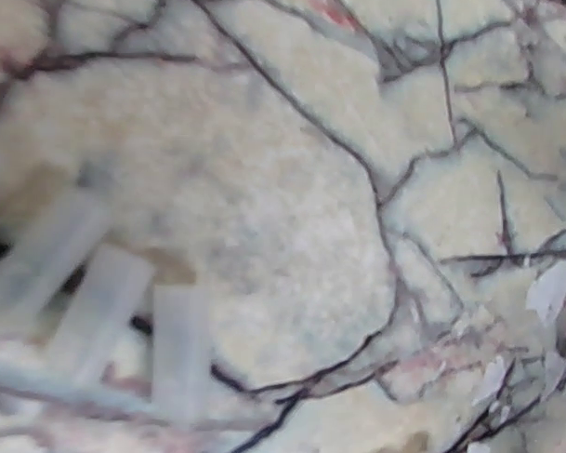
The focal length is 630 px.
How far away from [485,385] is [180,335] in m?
0.13

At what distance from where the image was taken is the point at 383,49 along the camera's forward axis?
20.5 cm

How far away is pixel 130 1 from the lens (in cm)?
16.2

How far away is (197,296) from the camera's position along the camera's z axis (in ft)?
0.56

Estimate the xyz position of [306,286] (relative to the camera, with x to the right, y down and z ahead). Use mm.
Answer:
(7, 18, 187)

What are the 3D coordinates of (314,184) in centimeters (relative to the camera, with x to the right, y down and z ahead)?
(1.0, -1.3, 18.9)

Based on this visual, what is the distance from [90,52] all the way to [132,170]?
0.111 ft

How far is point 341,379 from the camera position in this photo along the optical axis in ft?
0.64

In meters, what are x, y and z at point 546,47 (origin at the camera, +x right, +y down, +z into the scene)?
(0.127, -0.080, 0.256)

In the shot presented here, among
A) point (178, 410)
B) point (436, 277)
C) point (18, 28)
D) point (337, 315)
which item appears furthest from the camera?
point (436, 277)

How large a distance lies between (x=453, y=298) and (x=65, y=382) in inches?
5.40

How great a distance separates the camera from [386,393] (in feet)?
0.67

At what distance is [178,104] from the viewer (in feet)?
0.55

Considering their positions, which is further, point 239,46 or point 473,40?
point 473,40

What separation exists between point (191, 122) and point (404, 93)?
8.0cm

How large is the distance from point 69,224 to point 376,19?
12.5 cm

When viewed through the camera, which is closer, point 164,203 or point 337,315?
point 164,203

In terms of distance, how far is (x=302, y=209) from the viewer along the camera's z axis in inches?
7.34

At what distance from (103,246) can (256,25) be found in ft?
0.26

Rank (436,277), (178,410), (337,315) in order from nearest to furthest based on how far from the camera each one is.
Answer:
(178,410) → (337,315) → (436,277)

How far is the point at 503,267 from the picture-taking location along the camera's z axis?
0.23 m

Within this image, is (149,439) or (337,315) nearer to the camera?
(149,439)

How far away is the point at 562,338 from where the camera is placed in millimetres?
256
